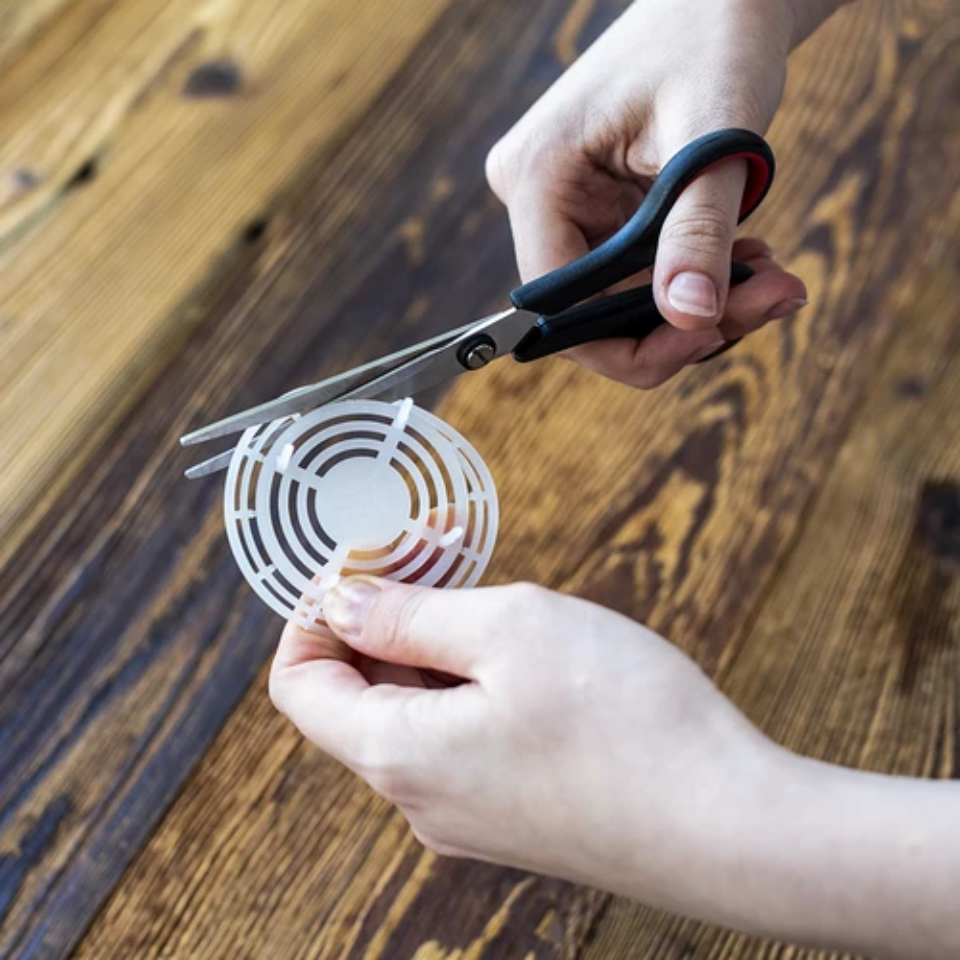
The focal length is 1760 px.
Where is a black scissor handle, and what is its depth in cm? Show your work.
Position in the image: (649, 223)
Endpoints: (532, 312), (763, 139)
Span in pixels = sqrt((763 - 532)^2 + (312 - 139)^2) = 289 px
Actual span: about 7.8 cm
Depth = focal length * actual span / span in pixels = 1760 * 7.8 / 289 = 47.5 cm
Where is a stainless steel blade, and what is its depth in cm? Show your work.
Position in the image: (384, 384)
Endpoints: (181, 442), (534, 319)
Span in pixels = sqrt((534 - 181)^2 + (442 - 319)^2) = 374 px
Actual span: about 9.9 cm
Depth = focal length * actual span / span in pixels = 1760 * 9.9 / 374 = 46.6 cm
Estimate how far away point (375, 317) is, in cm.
61.2
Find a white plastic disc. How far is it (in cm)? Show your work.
Position in the image: (358, 504)
Endpoints: (225, 515), (496, 492)
Span in pixels = sqrt((496 - 225)^2 + (515 - 492)^2) = 272 px
Actual span: about 7.1 cm
Depth = focal length * actual span / span in pixels = 1760 * 7.1 / 272 = 45.9 cm
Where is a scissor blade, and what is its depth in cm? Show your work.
Position in the image: (319, 390)
Endpoints: (185, 444), (480, 321)
Span in pixels = sqrt((480 - 185)^2 + (444 - 321)^2) = 320 px
Actual span: about 8.3 cm
Depth = focal length * actual span / span in pixels = 1760 * 8.3 / 320 = 45.7 cm
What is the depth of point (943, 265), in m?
0.627
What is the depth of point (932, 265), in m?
0.627
